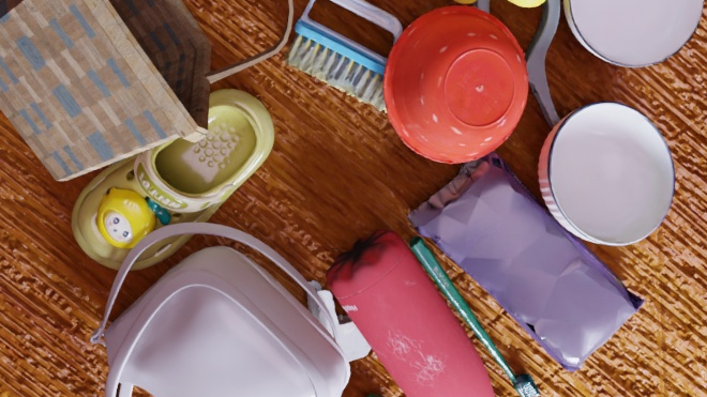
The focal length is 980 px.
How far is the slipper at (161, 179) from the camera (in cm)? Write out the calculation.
Edges: (82, 248), (270, 114)
Physical size parallel to the image plane ≈ 18.9 cm
Size in the image = √((270 − 82)² + (248 − 114)²) = 231 px
Depth = focal length × physical size ÷ size in the image = 980 × 18.9 ÷ 231 = 80.2 cm
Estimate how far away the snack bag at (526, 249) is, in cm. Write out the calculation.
Edges: (447, 183), (605, 342)
Physical size parallel to the image plane ≈ 19.1 cm
Size in the image = √((605 − 447)² + (342 − 183)²) = 224 px
Depth = focal length × physical size ÷ size in the image = 980 × 19.1 ÷ 224 = 83.6 cm
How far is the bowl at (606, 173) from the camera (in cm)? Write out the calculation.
Edges: (606, 102), (606, 245)
Physical size parallel to the image plane ≈ 12.1 cm
Size in the image = 245 − 102 = 143 px
Depth = focal length × physical size ÷ size in the image = 980 × 12.1 ÷ 143 = 82.9 cm
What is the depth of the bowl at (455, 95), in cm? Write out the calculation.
Edges: (455, 6), (455, 164)
Physical size parallel to the image plane ≈ 12.7 cm
Size in the image = 164 − 6 = 158 px
Depth = focal length × physical size ÷ size in the image = 980 × 12.7 ÷ 158 = 78.8 cm
